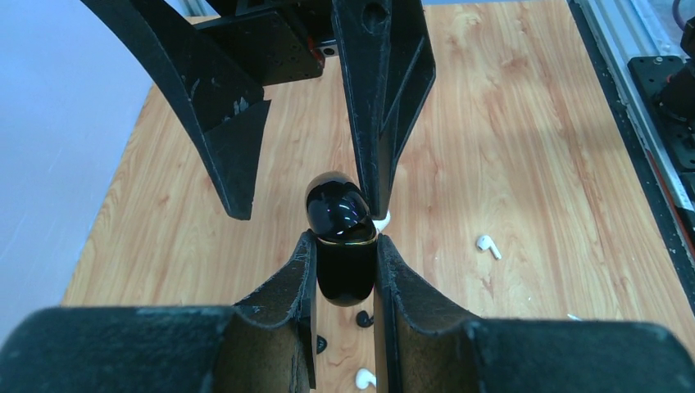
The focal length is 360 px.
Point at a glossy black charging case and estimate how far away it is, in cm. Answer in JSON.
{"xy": [342, 262], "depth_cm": 12.1}
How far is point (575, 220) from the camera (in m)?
0.420
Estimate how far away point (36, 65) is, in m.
0.395
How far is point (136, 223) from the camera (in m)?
0.463
